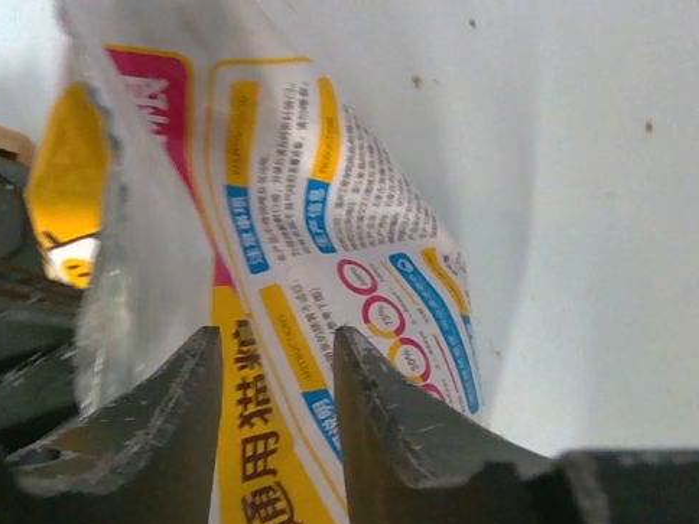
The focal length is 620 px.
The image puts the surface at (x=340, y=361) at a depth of 13.3 cm.
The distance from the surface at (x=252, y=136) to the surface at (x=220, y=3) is 4.3 cm.
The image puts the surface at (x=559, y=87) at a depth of 38.5 cm.
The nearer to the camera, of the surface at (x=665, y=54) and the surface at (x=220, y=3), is the surface at (x=220, y=3).
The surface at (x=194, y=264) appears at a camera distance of 17.2 cm.
